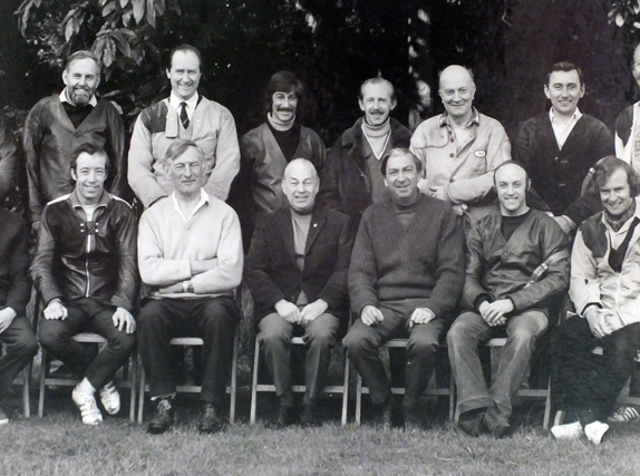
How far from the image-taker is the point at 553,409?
485 cm

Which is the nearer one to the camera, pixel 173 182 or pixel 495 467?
pixel 495 467

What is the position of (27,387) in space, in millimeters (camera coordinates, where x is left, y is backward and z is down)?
(1606, -4966, 819)

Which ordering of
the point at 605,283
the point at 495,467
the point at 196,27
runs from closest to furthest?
the point at 495,467
the point at 605,283
the point at 196,27

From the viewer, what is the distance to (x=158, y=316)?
4.81 meters

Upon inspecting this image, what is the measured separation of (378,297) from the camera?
504 cm

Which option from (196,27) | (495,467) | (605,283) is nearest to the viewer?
(495,467)

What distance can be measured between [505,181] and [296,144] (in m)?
1.35

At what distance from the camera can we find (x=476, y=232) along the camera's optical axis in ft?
16.5

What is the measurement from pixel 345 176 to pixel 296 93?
59 centimetres

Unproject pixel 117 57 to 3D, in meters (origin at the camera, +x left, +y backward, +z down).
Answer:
(1.29, -5.75, -1.15)

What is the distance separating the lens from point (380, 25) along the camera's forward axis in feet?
20.2

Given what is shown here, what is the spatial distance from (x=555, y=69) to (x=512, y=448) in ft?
7.37

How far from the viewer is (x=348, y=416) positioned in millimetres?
5086

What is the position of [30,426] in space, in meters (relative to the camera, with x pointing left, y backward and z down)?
(1.51, -4.73, 0.98)

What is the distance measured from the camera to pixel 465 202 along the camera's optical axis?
5.28m

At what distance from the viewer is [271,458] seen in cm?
427

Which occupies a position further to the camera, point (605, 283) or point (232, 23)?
point (232, 23)

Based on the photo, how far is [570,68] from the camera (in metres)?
5.28

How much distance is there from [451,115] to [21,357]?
9.13ft

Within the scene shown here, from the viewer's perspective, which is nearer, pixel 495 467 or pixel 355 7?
pixel 495 467

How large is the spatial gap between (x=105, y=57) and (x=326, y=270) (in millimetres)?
1956

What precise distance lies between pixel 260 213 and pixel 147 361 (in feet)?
4.05
